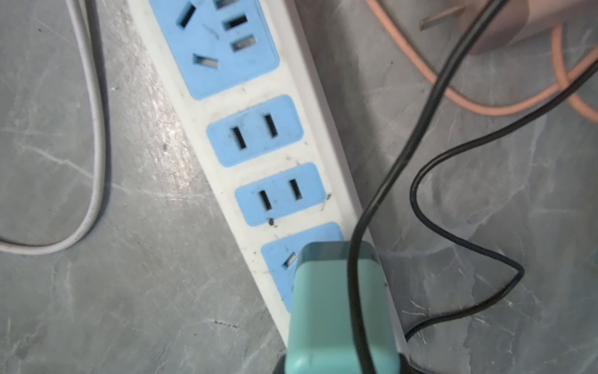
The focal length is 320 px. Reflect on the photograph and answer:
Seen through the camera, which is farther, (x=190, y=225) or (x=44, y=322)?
(x=44, y=322)

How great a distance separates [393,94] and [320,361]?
10.6 cm

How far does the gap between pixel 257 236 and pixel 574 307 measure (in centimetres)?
17.1

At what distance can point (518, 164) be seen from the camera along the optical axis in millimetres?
133

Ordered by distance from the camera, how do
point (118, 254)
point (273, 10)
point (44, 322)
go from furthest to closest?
point (44, 322) → point (118, 254) → point (273, 10)

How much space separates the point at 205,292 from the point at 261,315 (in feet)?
0.106

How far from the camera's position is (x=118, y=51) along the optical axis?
14.9cm

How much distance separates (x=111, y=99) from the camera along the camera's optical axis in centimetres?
15.5

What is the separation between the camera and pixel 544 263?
14.5 cm

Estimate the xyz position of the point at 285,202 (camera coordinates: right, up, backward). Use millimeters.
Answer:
(-5, -6, -126)

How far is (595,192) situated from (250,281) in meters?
0.177

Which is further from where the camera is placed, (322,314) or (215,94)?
(215,94)

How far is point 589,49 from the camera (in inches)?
4.56

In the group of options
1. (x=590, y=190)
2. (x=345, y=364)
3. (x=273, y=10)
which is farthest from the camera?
(x=590, y=190)

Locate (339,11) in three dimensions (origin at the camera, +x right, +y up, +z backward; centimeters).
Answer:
(1.7, 6.7, -12.9)

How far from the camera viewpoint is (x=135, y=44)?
14.7cm

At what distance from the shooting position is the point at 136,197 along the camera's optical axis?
0.552 feet

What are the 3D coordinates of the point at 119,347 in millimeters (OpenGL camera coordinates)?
(-102, -87, -199)

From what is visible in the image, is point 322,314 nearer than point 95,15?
Yes

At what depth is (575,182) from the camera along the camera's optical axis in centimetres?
13.1

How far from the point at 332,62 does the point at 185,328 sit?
6.11 inches

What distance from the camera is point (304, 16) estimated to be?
132 mm

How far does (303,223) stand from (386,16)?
8.3 cm
